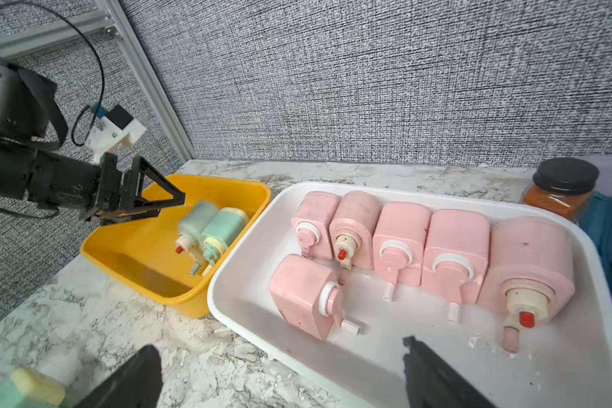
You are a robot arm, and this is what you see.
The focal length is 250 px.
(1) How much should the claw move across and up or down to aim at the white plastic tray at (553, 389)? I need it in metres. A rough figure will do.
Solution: 0.23 m to the right, then 0.13 m down
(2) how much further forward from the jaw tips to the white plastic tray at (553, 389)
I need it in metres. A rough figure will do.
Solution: 0.07 m
